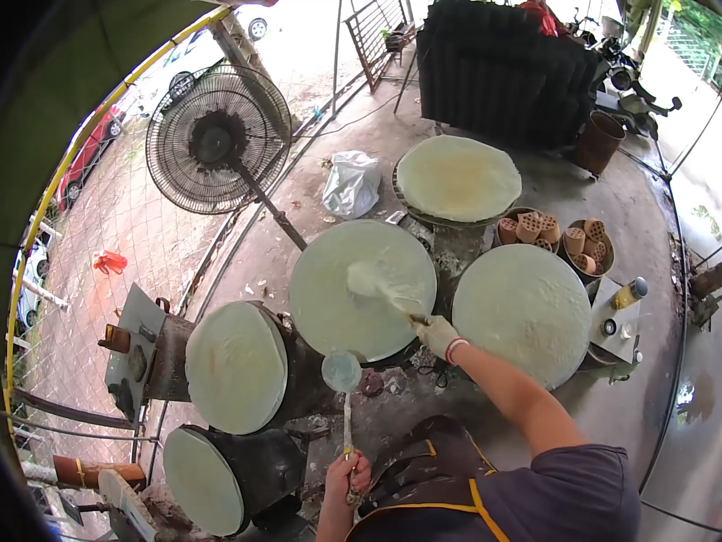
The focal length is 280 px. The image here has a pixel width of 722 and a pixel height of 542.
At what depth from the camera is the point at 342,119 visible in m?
2.314

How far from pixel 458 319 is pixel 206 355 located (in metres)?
0.727

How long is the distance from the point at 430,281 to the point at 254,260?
1.480 metres

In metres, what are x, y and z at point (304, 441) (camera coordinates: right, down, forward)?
(-0.272, 0.758, 1.060)

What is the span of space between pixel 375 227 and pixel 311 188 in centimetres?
144.8

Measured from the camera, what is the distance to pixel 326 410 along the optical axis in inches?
42.73

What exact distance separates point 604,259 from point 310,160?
7.288 ft

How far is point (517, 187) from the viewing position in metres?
0.709

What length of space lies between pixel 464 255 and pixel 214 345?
956 millimetres

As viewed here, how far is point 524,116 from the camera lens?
4.768ft

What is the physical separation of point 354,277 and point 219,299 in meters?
1.485

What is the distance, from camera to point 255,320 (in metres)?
0.727

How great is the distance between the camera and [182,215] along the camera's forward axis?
2.588 m

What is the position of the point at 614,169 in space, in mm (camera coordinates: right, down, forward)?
(2252, -953, 1584)

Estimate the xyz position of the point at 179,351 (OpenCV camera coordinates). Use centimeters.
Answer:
(-67.3, 28.6, 82.6)

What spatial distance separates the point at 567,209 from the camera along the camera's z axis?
60.74 inches

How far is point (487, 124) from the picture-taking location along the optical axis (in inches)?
65.94

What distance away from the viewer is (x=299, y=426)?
4.362 feet
